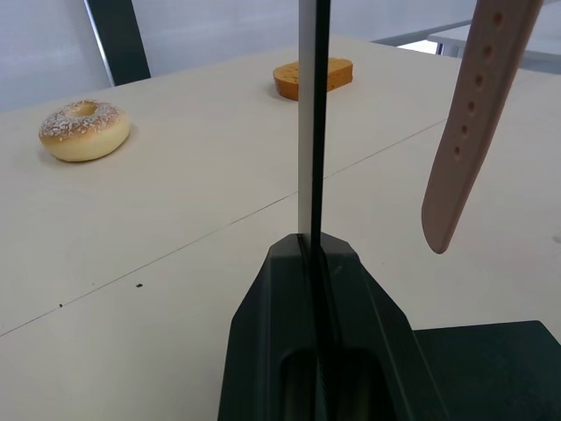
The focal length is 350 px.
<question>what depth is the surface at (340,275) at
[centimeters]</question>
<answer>Approx. 7.0 centimeters</answer>
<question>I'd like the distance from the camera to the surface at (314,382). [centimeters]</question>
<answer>Approx. 6.0 centimeters</answer>
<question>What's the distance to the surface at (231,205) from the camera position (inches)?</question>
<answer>Approx. 10.3 inches</answer>
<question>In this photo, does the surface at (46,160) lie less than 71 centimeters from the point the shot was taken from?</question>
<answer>Yep</answer>
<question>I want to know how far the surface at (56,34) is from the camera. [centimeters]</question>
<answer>Approx. 58.8 centimeters</answer>
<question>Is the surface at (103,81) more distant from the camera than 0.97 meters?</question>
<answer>Nope</answer>
